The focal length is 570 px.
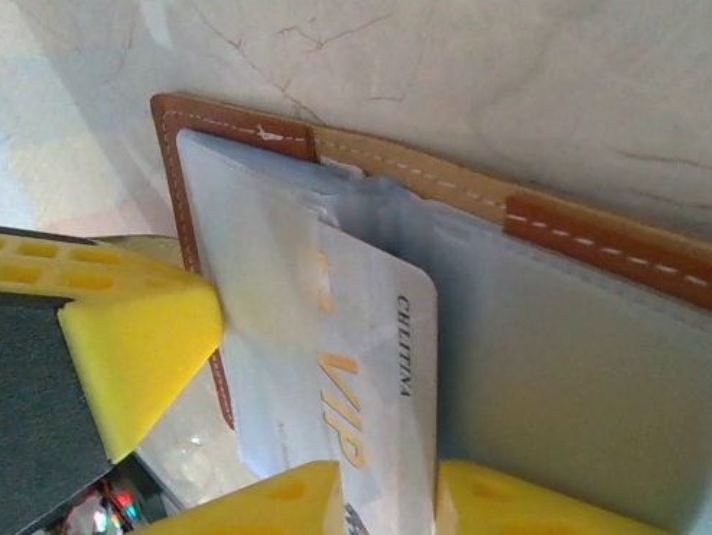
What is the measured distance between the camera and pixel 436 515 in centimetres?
8.9

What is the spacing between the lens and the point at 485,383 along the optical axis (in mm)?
80

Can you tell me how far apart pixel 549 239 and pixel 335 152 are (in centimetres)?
4.4

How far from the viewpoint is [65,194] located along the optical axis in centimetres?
23.4

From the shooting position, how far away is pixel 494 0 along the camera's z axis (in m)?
0.07

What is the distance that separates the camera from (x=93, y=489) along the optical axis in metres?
0.38

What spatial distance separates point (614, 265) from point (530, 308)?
1.2 centimetres

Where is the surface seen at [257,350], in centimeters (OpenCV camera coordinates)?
(-2.2, 1.9, 12.8)

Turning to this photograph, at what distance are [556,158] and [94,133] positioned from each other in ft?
0.53

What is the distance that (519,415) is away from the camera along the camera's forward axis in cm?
7.7

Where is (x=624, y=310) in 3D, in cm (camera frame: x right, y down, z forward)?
(2.9, 0.5, 5.9)

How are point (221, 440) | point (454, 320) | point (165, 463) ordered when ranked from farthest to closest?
point (165, 463) → point (221, 440) → point (454, 320)

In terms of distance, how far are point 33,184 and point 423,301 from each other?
9.85 inches

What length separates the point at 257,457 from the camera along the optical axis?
6.06 inches

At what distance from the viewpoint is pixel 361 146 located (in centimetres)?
9.2

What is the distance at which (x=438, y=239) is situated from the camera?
0.257 ft

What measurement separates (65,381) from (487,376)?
78 mm

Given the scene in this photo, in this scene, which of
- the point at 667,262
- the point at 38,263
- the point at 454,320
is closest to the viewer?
the point at 667,262

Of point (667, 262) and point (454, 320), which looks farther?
point (454, 320)

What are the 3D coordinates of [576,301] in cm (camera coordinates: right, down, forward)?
(2.5, 0.4, 6.4)

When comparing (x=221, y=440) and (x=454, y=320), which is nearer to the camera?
(x=454, y=320)

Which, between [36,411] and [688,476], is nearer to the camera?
[688,476]

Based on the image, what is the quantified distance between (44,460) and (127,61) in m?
0.10
